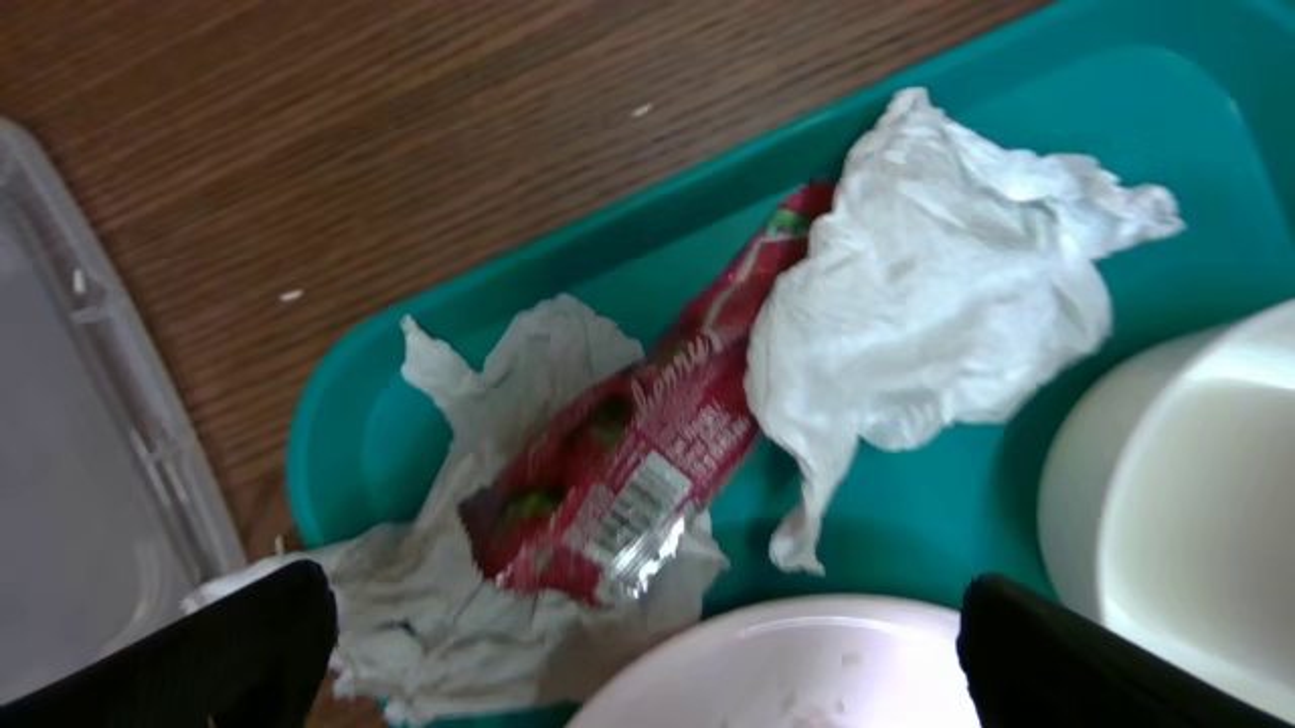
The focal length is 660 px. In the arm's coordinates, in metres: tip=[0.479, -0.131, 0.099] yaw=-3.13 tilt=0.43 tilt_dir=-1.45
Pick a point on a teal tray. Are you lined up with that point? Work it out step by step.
Teal tray: at (1134, 81)
Going straight down, the gripper lands at: (657, 508)
Gap right in the picture ≈ 0.130 m
Gap up in the picture ≈ 0.112 m
Picture right, in the arm's axes = (cos(yaw), sin(yaw)) = (cos(-3.13), sin(-3.13)) = (-1.000, -0.012)
Picture up, in the arm's axes = (-sin(yaw), cos(yaw)) = (0.012, -1.000)
Move = gap right · picture right + gap up · picture up = 0.130 · (-1.000, -0.012) + 0.112 · (0.012, -1.000) = (-0.129, -0.114) m
New position = tip + move = (0.479, -0.131) + (-0.129, -0.114) = (0.350, -0.245) m
Distance to move = √((-0.129)² + (-0.114)²) = 0.172 m
Lined up (within 0.02 m)? 0.172 ≥ 0.02, so no
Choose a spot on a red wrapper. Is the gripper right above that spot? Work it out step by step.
Red wrapper: at (646, 464)
Going straight down, the gripper lands at: (657, 508)
Gap right in the picture ≈ -0.002 m
Gap up in the picture ≈ 0.011 m
Picture right, in the arm's axes = (cos(yaw), sin(yaw)) = (cos(-3.13), sin(-3.13)) = (-1.000, -0.012)
Picture up, in the arm's axes = (-sin(yaw), cos(yaw)) = (0.012, -1.000)
Move = gap right · picture right + gap up · picture up = -0.002 · (-1.000, -0.012) + 0.011 · (0.012, -1.000) = (0.002, -0.011) m
New position = tip + move = (0.479, -0.131) + (0.002, -0.011) = (0.481, -0.142) m
Distance to move = √(0.002² + (-0.011)²) = 0.011 m
Lined up (within 0.02 m)? 0.011 < 0.02, so yes
